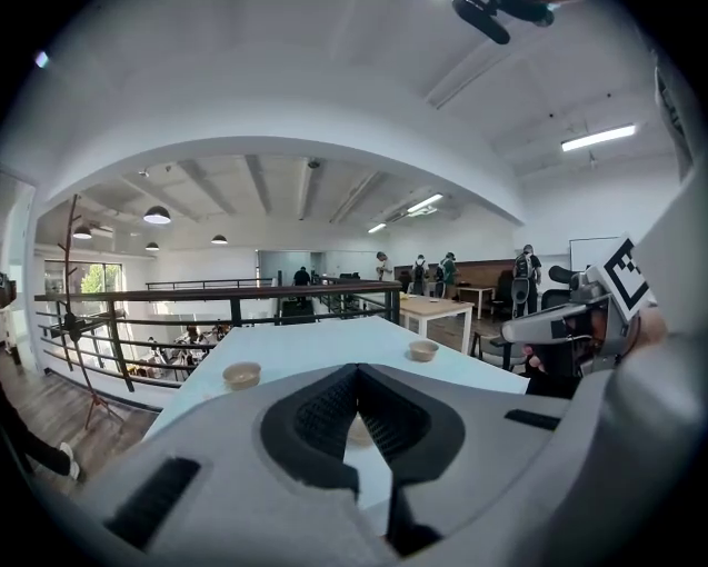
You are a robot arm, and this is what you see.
> Please give distance of the point at 364,172 from the point at 476,265. Use m.
3.86 m
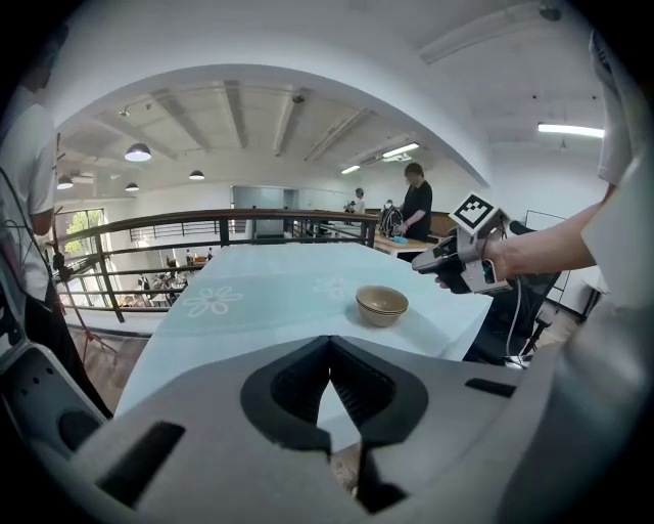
> Please give distance of the point at 234,129 from the point at 395,229. Use m.
5.27 m
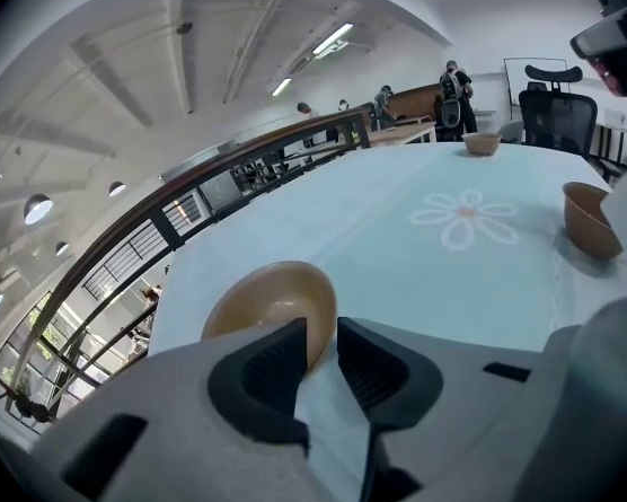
> Please give distance of the point at 179,240 from the point at 422,128. Use m.
1.94 m
